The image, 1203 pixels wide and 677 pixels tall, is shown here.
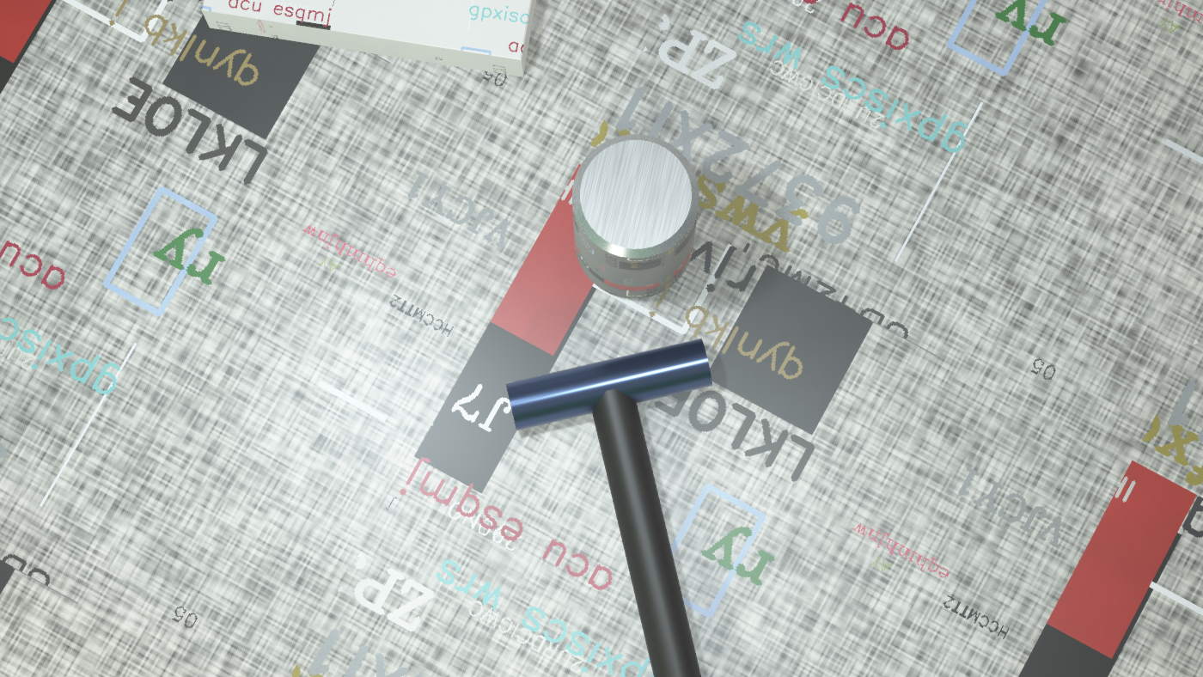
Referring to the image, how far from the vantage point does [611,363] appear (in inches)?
67.63

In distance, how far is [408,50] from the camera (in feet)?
5.745

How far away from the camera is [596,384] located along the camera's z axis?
5.617 ft

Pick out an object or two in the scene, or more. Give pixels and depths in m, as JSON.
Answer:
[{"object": "can", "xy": [635, 216], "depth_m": 1.630}]

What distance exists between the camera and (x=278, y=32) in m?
1.758

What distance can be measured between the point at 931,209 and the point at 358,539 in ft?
1.201

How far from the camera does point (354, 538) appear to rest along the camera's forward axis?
172.5cm

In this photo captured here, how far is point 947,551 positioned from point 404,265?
0.338 metres

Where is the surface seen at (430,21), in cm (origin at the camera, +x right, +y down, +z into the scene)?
(-9.4, -17.5, 173.6)

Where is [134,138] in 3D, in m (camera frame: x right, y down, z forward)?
(-0.261, -0.112, 1.764)

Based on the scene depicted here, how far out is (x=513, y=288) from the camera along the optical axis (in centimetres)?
174.8

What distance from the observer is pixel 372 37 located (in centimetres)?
173.6

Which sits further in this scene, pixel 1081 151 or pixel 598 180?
pixel 1081 151

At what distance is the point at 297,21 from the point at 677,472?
0.324 meters

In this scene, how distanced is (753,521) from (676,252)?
16.7 centimetres

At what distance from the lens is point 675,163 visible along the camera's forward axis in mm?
1635

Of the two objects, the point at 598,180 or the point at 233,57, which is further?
the point at 233,57
